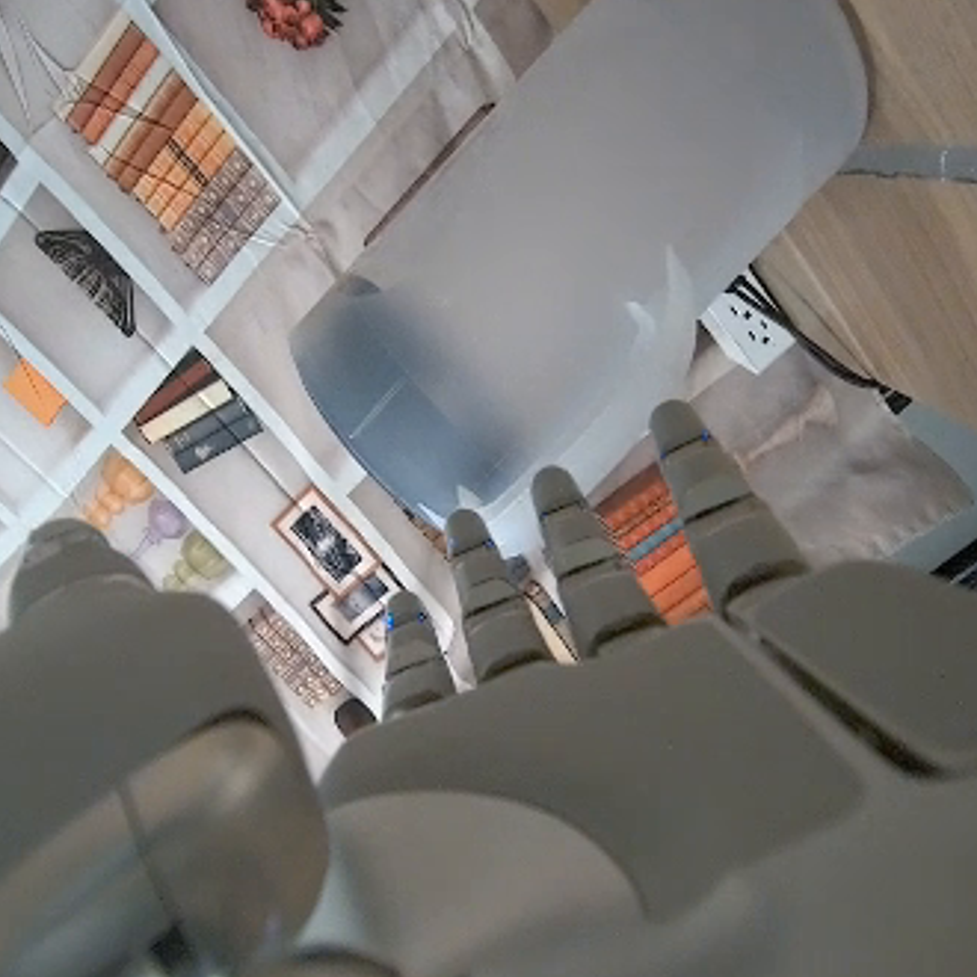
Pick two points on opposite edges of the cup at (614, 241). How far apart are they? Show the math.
True size ≈ 12.8 cm
Edge pixels: (483, 123), (698, 317)
Apparent size = sqrt((698 - 483)^2 + (317 - 123)^2) = 290 px
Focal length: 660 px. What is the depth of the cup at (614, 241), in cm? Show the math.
Distance from the camera = focal length * true size / apparent size = 660 * 12.8 / 290 = 29.1 cm
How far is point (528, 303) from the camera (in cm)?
28.9
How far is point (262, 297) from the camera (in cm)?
63.6
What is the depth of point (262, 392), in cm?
67.2
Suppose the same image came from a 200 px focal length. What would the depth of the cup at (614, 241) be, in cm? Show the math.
Distance from the camera = focal length * true size / apparent size = 200 * 12.8 / 290 = 8.8 cm
